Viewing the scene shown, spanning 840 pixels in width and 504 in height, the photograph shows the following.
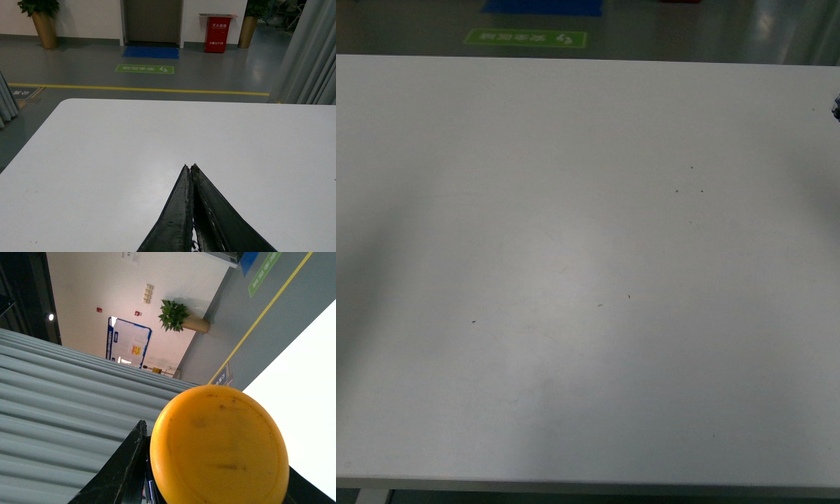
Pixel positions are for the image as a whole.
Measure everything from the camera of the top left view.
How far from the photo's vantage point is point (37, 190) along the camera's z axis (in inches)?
13.96

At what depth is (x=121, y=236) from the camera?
292 mm

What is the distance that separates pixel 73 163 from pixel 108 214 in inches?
5.79

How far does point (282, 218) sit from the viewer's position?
0.328 meters

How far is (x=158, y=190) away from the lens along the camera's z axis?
362 millimetres

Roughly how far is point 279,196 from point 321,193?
8.2cm

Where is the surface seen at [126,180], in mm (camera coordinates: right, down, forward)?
(-77, 92, 381)

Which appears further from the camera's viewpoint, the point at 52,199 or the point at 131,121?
the point at 131,121

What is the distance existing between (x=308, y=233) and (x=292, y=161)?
0.173 m

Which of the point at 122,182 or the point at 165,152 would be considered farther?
the point at 165,152

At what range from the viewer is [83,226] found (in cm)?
30.3

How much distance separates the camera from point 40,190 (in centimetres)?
35.5

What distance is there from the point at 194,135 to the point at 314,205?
269mm

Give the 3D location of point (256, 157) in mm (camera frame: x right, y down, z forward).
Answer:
(191, 62, 453)

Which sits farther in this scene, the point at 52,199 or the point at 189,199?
the point at 52,199

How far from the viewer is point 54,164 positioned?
1.340ft

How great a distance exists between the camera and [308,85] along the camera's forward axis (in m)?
1.105
